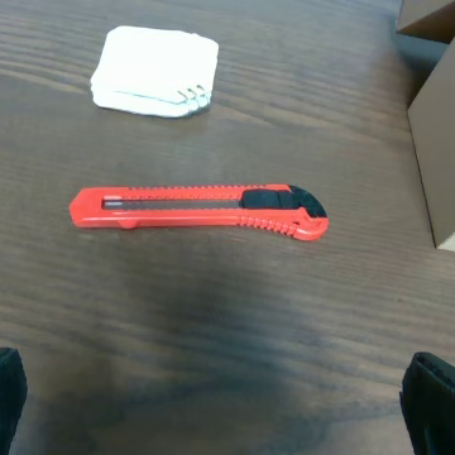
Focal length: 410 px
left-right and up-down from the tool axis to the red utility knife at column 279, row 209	3.9 cm right, 2.3 cm down
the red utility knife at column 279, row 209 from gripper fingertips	15.7 cm
